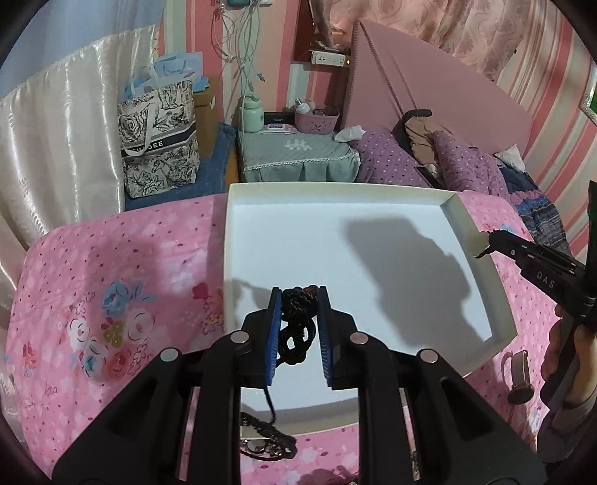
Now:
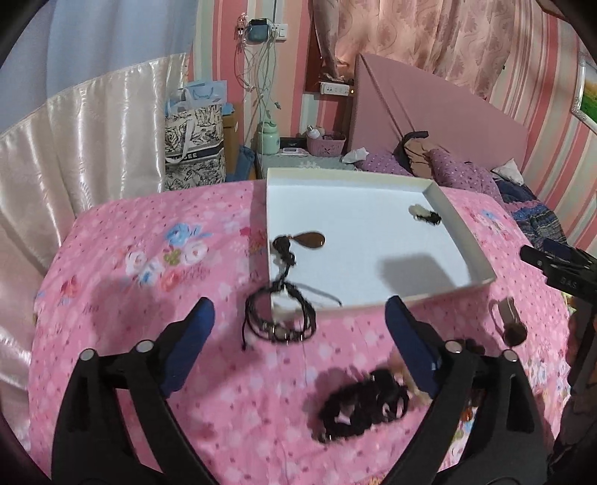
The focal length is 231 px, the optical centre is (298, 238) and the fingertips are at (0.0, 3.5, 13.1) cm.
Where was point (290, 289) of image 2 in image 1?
[260, 426]
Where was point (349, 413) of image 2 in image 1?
out of view
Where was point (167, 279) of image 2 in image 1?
[113, 364]
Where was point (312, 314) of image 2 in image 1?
[291, 442]
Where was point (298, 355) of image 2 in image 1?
[278, 463]
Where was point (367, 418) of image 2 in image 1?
out of view
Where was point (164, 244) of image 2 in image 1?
[102, 315]
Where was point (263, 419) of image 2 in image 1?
out of view
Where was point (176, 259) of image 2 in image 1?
[118, 336]
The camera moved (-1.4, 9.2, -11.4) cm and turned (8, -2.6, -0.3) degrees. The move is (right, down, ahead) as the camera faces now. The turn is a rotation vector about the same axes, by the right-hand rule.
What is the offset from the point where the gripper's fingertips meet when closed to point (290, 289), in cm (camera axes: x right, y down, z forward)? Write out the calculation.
In image 1: (260, 426)
Lens distortion: too large to triangulate
Depth by eye: about 21.2 cm
Right of the camera = (x - centre x) * depth / focal length = (290 - 298) * 21.2 / 231 = -0.7 cm
Down from the camera = (y - centre y) * depth / focal length = (289 - 238) * 21.2 / 231 = 4.7 cm
Offset = (right, down, depth) - fingertips = (-0.7, 4.7, 21.2) - (0.0, 3.5, 13.1) = (-0.7, 1.2, 8.1) cm
Between the fingers? no
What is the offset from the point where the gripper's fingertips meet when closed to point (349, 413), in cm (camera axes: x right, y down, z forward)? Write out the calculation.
In image 1: out of view, so can't triangulate
Depth by eye: about 17.1 cm
Right of the camera: about 5.0 cm
Down from the camera: about 16.8 cm
Offset = (right, down, depth) - fingertips = (5.0, 16.8, 17.1) - (0.0, 3.5, 13.1) = (5.0, 13.3, 4.0) cm
Between the fingers? no
